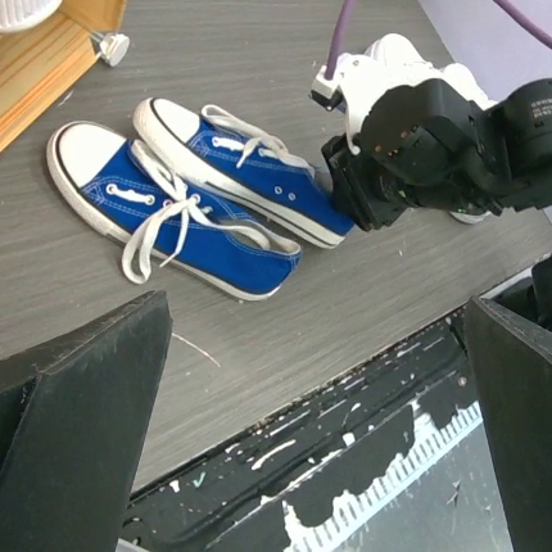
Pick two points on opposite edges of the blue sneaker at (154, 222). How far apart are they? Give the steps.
Physical span ≈ 23.9 cm
Edge pixels: (47, 152), (266, 296)
Apparent span = √((266 - 47)² + (296 - 152)²) = 262 px
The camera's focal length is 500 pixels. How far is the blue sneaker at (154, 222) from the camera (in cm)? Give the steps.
Distance from the camera = focal length · physical span / apparent span = 500 · 23.9 / 262 = 45.6 cm
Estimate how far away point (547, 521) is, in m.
0.095
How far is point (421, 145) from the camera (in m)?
0.338
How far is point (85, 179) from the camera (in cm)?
44.8
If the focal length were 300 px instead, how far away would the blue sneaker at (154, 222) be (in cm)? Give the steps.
Distance from the camera = focal length · physical span / apparent span = 300 · 23.9 / 262 = 27.4 cm
